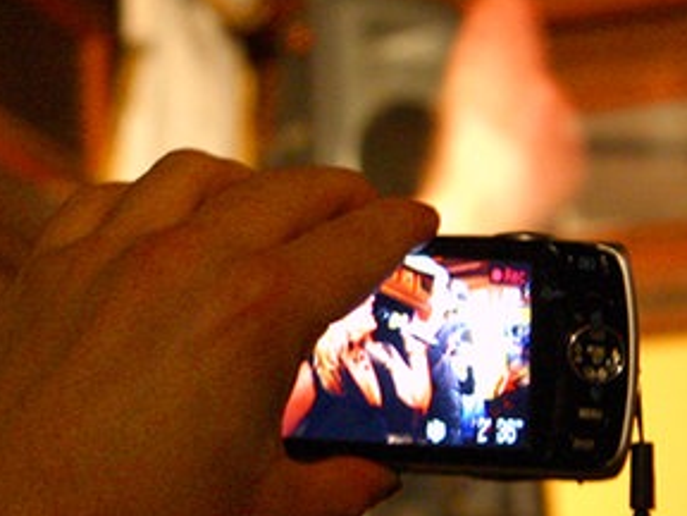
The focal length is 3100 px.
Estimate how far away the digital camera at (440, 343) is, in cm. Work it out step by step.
Opposite edges: (298, 372), (638, 370)
Actual size ~ 8.8 cm
Apparent size = sqrt((638 - 298)**2 + (372 - 370)**2) = 340 px
Distance = focal length * actual size / apparent size = 3100 * 8.8 / 340 = 80.2 cm
